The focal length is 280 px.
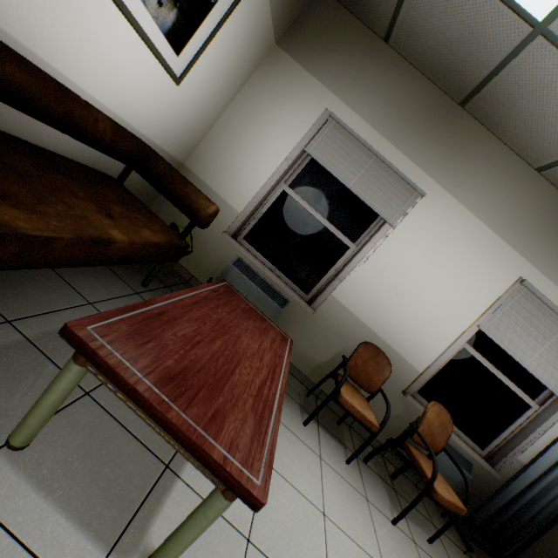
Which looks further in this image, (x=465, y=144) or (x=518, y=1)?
(x=465, y=144)

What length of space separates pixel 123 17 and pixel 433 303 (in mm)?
3462

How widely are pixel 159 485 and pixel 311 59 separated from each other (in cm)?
376

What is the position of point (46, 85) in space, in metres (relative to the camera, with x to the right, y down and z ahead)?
(-1.20, -1.00, 1.44)

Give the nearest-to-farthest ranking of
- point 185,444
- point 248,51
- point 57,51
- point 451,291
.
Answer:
point 185,444 → point 57,51 → point 248,51 → point 451,291

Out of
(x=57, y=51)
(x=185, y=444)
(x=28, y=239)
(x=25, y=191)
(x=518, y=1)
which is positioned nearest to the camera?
(x=185, y=444)

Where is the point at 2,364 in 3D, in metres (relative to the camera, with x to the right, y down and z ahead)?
(-1.13, 0.35, 1.14)

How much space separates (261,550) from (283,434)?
2.89 ft

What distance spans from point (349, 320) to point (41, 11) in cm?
317

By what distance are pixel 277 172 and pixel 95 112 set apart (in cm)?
173

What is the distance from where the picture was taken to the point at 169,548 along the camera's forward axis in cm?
92

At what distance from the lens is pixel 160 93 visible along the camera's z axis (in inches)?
88.3

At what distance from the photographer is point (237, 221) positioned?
10.3ft

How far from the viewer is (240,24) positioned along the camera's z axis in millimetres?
2395

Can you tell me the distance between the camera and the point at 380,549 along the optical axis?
1870 millimetres

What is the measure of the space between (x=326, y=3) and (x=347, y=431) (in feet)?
14.9

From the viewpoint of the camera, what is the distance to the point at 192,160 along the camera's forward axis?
317 cm

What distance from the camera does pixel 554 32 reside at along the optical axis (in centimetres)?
182

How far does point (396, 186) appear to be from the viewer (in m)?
2.94

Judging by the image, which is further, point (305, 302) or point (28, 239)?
point (305, 302)

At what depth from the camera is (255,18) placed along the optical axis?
2.48m

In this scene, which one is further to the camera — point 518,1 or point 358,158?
point 358,158

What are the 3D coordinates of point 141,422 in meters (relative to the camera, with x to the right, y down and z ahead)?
(-0.68, 0.71, 1.37)
